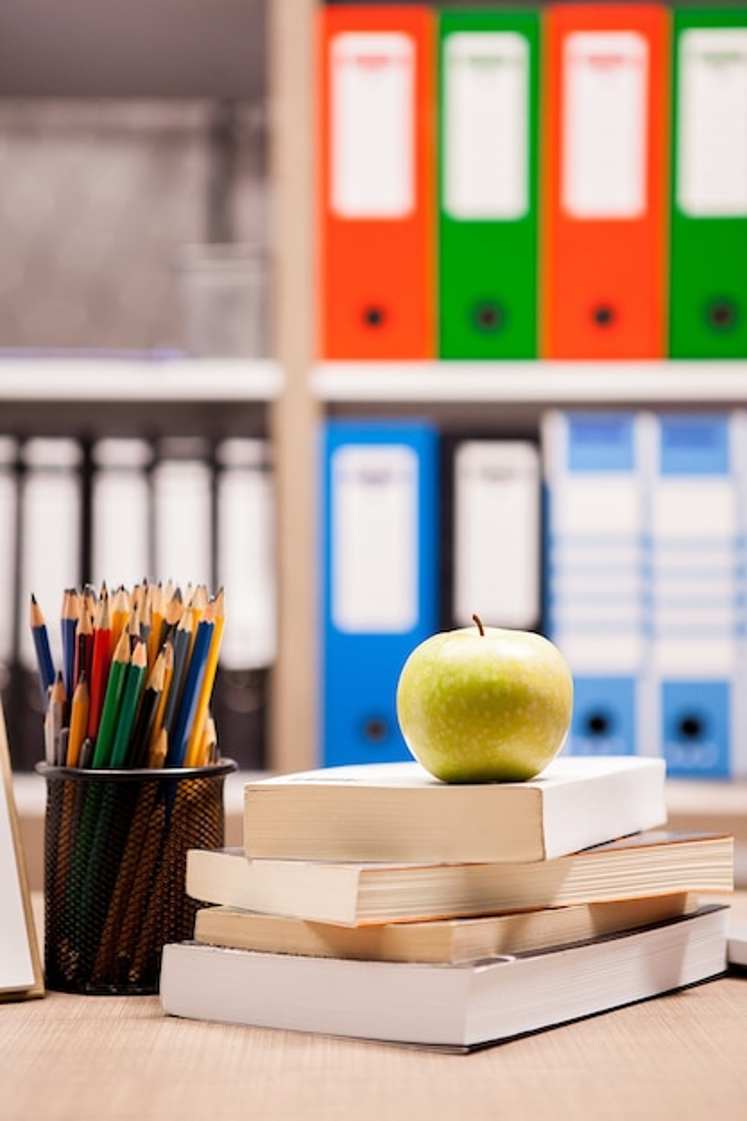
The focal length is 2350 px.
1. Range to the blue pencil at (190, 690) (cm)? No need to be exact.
104 cm
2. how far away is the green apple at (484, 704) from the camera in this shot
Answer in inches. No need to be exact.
39 in
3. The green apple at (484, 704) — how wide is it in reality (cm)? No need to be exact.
7 cm
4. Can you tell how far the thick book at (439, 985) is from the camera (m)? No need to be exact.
0.93 m
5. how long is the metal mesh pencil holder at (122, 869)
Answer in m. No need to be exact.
0.10 m
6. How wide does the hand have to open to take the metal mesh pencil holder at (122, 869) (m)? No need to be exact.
0.07 m
